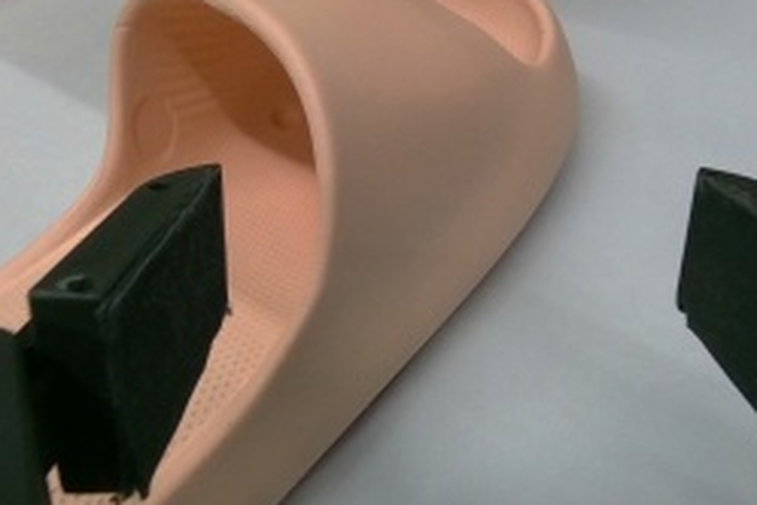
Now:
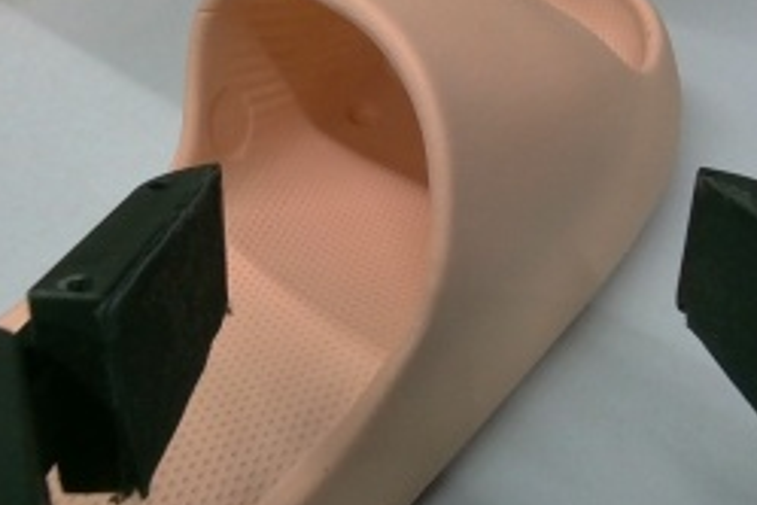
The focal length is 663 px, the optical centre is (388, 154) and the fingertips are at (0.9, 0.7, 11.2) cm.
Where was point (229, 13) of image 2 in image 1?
[146, 27]
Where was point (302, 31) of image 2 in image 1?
[223, 42]
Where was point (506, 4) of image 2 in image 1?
[402, 10]
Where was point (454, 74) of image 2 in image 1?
[339, 70]
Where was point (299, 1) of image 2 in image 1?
[208, 13]
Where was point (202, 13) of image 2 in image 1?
[120, 28]
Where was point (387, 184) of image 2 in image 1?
[308, 180]
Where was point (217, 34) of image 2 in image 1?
[136, 47]
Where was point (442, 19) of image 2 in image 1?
[333, 24]
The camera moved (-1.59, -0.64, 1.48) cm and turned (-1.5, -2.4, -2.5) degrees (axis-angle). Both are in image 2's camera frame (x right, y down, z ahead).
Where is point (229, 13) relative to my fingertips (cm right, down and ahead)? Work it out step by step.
Match in image 1: (146, 27)
Lens distortion: small
With the camera's turn undone = (146, 27) rotated by (1.5, 2.4, 2.5) degrees = (182, 1)
Disparity in x = 182 − 229 = -47 px
Pixels from centre = 182 − 388 = -206 px
Depth = (focal length × move right − pixels from centre × move ahead) / disparity = (663 × (-1.59) − (-206) × 1.48) / (-47) = (-1054.17 − (-304.88)) / (-47) = -749.29 / (-47) = 15.9 cm
Right of the camera = (x − centre x) × depth / focal length = (229 − 388) × 15.9 / 663 = -3.8 cm
Down from the camera = (y − centre y) × depth / focal length = (13 − 154) × 15.9 / 663 = -3.4 cm
Offset = (right, down, depth) − fingertips = (-3.8, -3.4, 15.9) − (0.9, 0.7, 11.2) = (-4.7, -4.1, 4.7) cm
Between the fingers? no
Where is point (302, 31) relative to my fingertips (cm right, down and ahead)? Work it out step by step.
Match in image 1: (223, 42)
Lens distortion: small
With the camera's turn undone = (223, 42) rotated by (1.5, 2.4, 2.5) degrees = (257, 19)
Disparity in x = 257 − 302 = -45 px
Pixels from centre = 257 − 388 = -131 px
Depth = (focal length × move right − pixels from centre × move ahead) / disparity = (663 × (-1.59) − (-131) × 1.48) / (-45) = (-1054.17 − (-193.88)) / (-45) = -860.29 / (-45) = 19.1 cm
Right of the camera = (x − centre x) × depth / focal length = (302 − 388) × 19.1 / 663 = -2.5 cm
Down from the camera = (y − centre y) × depth / focal length = (31 − 154) × 19.1 / 663 = -3.5 cm
Offset = (right, down, depth) − fingertips = (-2.5, -3.5, 19.1) − (0.9, 0.7, 11.2) = (-3.4, -4.2, 7.9) cm
Between the fingers? no
